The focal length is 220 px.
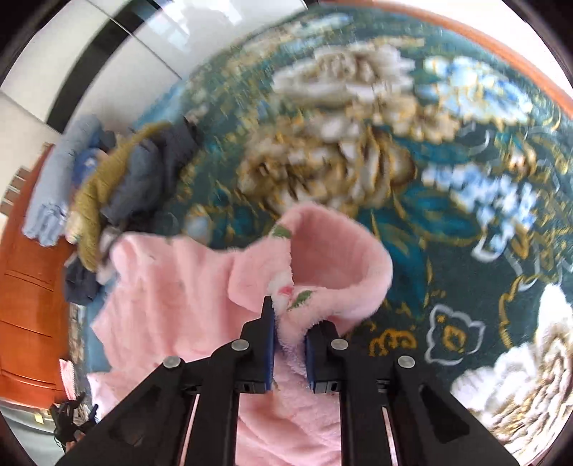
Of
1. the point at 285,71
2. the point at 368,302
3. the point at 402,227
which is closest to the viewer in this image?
the point at 368,302

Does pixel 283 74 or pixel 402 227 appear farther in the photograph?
pixel 283 74

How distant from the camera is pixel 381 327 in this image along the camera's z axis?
16.2 centimetres

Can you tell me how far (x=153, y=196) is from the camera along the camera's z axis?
374 millimetres

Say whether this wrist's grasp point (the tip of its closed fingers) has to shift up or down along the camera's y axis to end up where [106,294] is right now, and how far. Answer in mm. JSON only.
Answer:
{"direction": "down", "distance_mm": 102}

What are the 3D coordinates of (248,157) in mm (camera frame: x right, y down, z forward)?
(-57, -138, 317)

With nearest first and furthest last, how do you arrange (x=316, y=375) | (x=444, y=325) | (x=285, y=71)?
(x=316, y=375) < (x=444, y=325) < (x=285, y=71)

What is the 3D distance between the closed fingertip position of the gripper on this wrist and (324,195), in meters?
0.143

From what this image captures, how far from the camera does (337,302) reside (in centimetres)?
10.6

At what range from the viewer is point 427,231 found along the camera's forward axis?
167 mm

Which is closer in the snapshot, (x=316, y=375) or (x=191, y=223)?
(x=316, y=375)

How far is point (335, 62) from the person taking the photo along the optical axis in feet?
1.042

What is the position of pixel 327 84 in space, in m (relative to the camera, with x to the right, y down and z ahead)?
(0.072, -0.283, 0.301)

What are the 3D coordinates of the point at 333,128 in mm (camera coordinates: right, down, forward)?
(63, -157, 259)

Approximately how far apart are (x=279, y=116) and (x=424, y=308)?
34.2 centimetres

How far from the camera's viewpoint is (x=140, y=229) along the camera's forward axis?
0.392 metres

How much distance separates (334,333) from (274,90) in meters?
0.455

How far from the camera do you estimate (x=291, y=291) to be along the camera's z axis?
113 mm

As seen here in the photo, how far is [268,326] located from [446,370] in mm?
154

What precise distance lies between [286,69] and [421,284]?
0.510 m

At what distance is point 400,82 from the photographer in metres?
0.231

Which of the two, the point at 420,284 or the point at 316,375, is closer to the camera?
the point at 316,375

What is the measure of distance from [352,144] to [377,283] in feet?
0.617

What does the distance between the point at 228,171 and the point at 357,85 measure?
25.6cm

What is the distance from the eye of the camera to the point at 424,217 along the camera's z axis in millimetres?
172

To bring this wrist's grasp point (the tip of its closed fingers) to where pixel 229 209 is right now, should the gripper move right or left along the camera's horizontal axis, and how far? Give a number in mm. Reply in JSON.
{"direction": "left", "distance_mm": 80}

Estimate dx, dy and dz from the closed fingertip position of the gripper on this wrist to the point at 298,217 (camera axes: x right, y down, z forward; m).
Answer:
(0.007, -0.056, 0.019)
